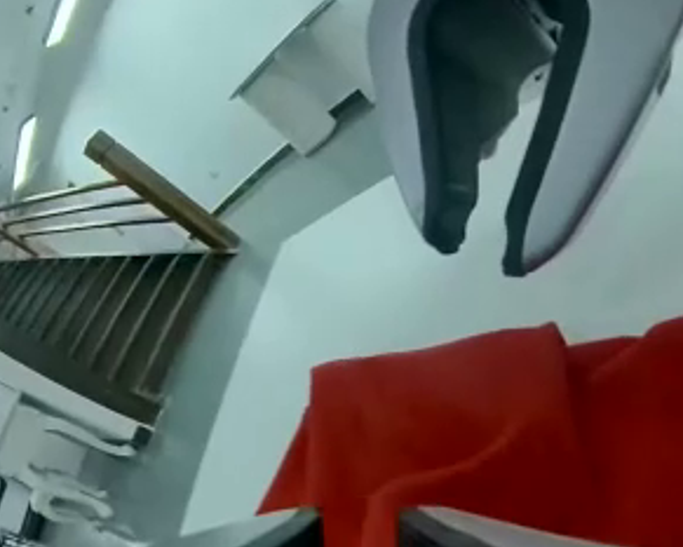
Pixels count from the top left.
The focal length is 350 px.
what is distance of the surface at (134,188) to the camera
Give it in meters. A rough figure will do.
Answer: 2.37
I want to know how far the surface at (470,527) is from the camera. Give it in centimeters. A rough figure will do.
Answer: 8
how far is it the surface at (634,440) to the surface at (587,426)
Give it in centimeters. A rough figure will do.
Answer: 2
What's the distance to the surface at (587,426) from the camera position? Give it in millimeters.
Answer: 107
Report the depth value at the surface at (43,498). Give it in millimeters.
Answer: 1431
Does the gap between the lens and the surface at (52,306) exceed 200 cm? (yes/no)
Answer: yes
